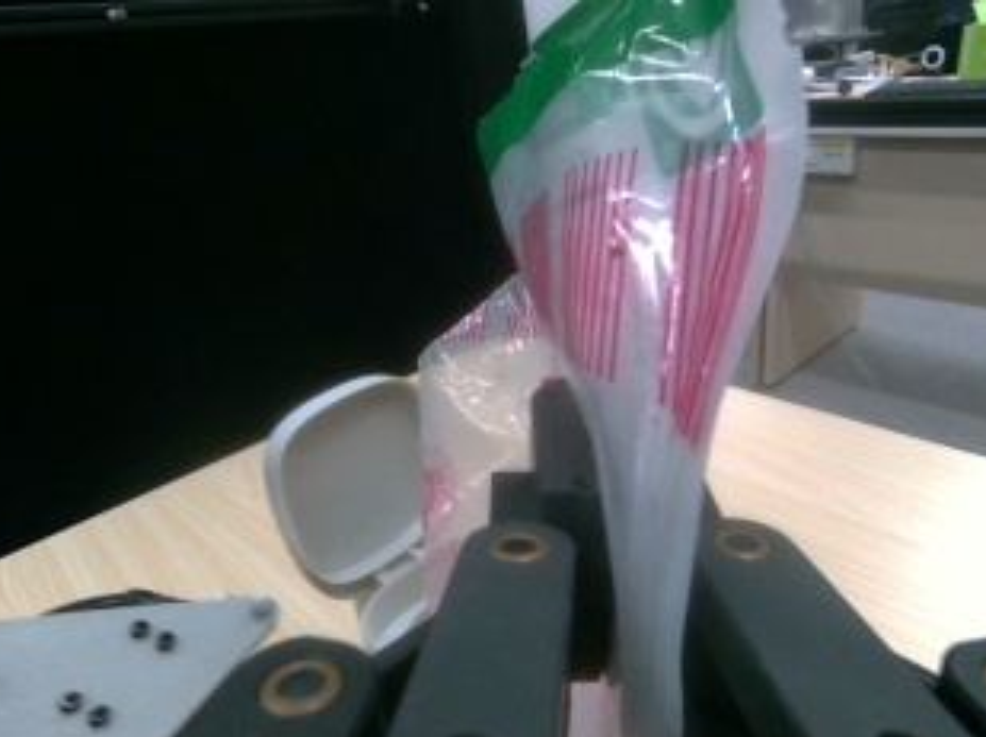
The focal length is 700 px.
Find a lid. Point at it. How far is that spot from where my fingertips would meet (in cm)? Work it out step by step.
Where the fingertips would meet: at (577, 424), depth ≈ 11.2 cm
Lid: at (343, 448), depth ≈ 26.4 cm
Forward = object depth - fingertip depth = 26.4 - 11.2 = 15.2 cm
Right of the fingertips ≈ -7.7 cm
Down from the fingertips ≈ 1.8 cm
Total distance = sqrt(forward^2 + right^2 + down^2) = sqrt(15.2^2 + (-7.7)^2 + 1.8^2) = 17.1 cm
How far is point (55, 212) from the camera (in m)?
0.802
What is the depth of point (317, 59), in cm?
101.6
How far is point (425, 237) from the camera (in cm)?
119.1
